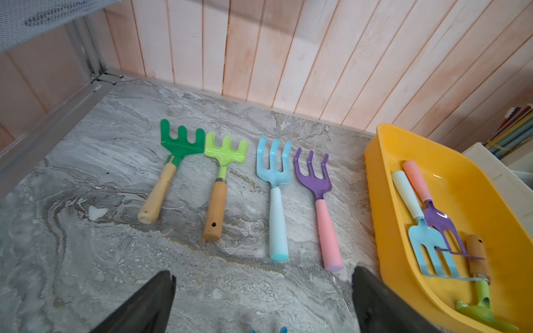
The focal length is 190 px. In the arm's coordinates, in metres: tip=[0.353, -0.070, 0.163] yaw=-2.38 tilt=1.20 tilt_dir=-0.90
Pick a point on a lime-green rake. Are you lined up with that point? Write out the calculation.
Lime-green rake: pixel (224, 154)
Going straight down, the gripper lands at: (229, 313)
Gap right in the image ≈ -0.033 m
Gap up in the image ≈ 0.211 m
Image right, in the arm's axes = (cos(yaw), sin(yaw)) = (cos(-2.38), sin(-2.38)) = (-0.724, -0.690)
Image up, in the arm's axes = (-sin(yaw), cos(yaw)) = (0.690, -0.724)
Move = gap right · image right + gap up · image up = -0.033 · (-0.724, -0.690) + 0.211 · (0.690, -0.724) = (0.169, -0.130) m
Goal = tip + move = (0.353, -0.070) + (0.169, -0.130) = (0.522, -0.200) m
Length of the move = √(0.169² + (-0.130)²) = 0.213 m
Lined up (within 0.02 m)? 0.213 ≥ 0.02, so no
